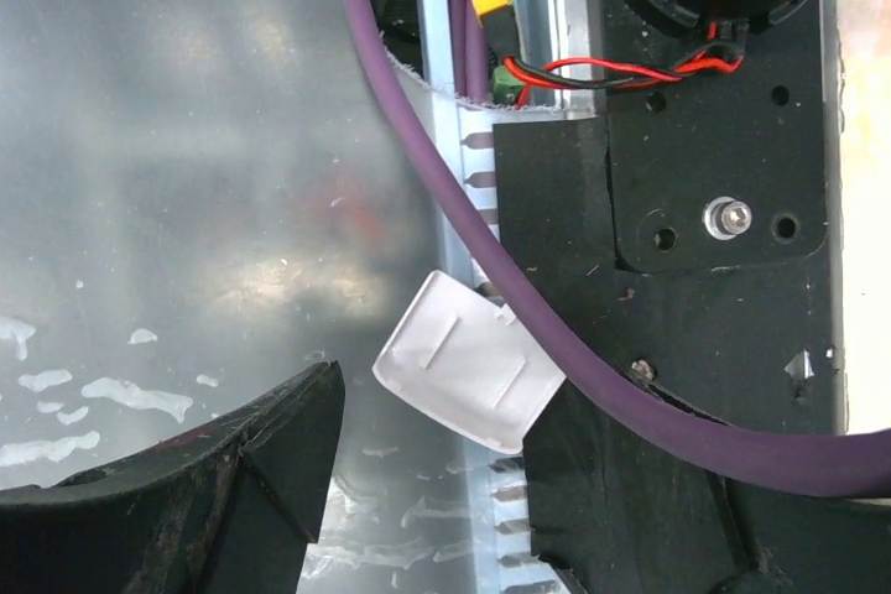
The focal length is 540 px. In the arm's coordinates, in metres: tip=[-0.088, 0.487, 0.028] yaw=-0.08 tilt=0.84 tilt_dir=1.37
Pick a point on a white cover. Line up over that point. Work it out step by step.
White cover: at (467, 373)
Spot straight below the gripper: (468, 371)
Error right in the image ≈ 0.000 m
Error up in the image ≈ -0.001 m
Image right, in the arm's axes = (cos(yaw), sin(yaw)) = (cos(-0.08), sin(-0.08)) = (0.997, -0.080)
Image up, in the arm's axes = (-sin(yaw), cos(yaw)) = (0.080, 0.997)
Move = error right × image right + error up × image up = 0.000 × (0.997, -0.080) + (-0.001) × (0.080, 0.997) = (0.000, -0.001) m
Target = tip + move = (-0.088, 0.487) + (0.000, -0.001) = (-0.088, 0.486) m
Distance to move = √(0.000² + (-0.001)²) = 0.001 m
Lined up already (within 0.02 m)? 0.001 < 0.02, so yes
